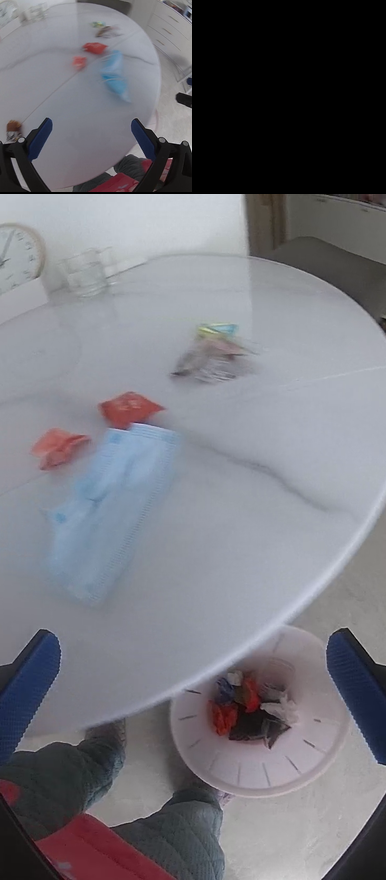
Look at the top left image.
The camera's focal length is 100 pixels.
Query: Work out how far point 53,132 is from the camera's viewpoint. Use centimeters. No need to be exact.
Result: ~21 centimeters.
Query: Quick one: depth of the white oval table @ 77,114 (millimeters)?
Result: ~231 millimeters.
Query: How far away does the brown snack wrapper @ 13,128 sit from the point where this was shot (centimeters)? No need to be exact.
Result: ~18 centimeters.
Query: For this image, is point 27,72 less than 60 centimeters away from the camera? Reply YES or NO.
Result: YES.
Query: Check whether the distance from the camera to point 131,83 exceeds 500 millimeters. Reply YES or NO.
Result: NO.
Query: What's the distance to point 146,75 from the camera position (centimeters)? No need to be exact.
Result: ~29 centimeters.
